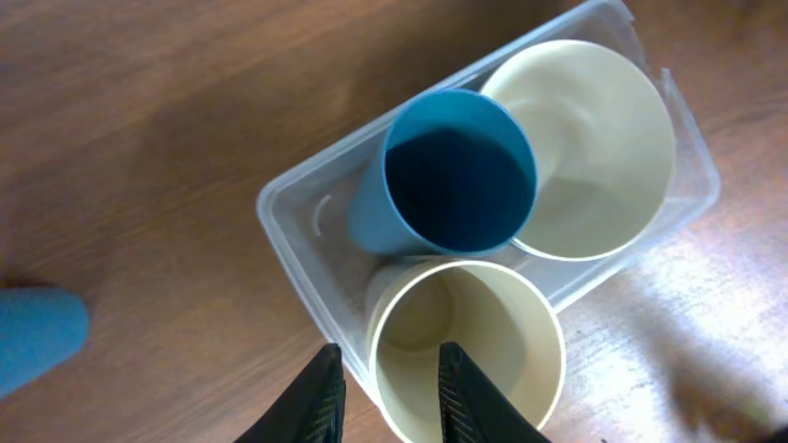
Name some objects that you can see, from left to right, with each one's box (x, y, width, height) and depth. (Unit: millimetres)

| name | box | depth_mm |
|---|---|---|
| clear plastic bin | [257, 0, 463, 401] | 371 |
| white plastic cup | [481, 41, 195, 220] | 350 |

